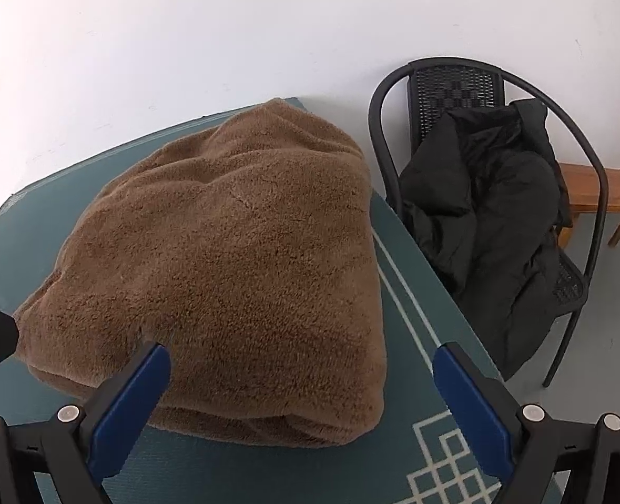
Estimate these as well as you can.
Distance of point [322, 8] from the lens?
I'd estimate 0.546 m.
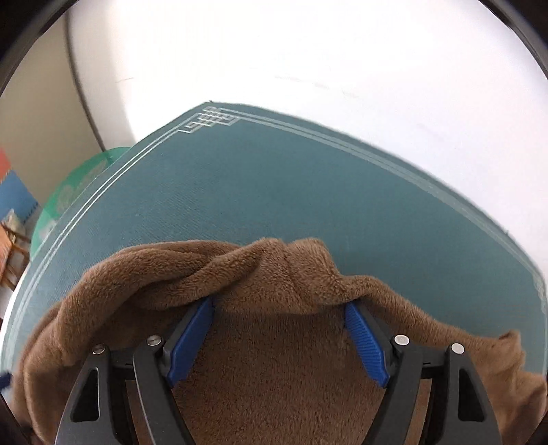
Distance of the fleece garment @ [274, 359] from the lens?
I'd estimate 0.102 m.
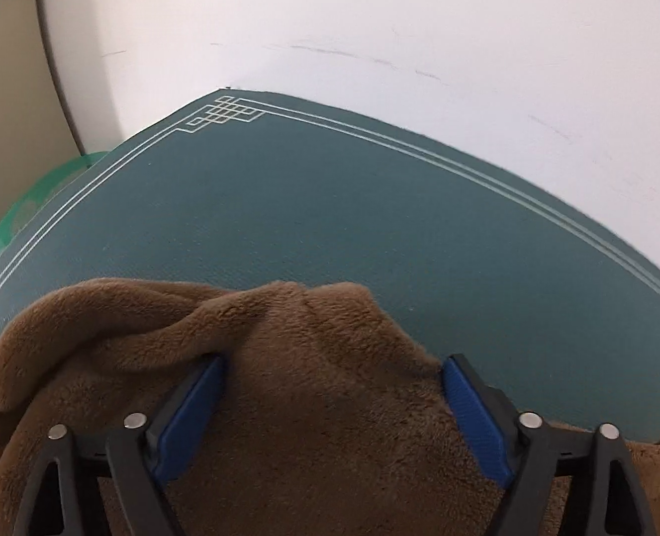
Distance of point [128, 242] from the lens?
I'd estimate 0.181 m.
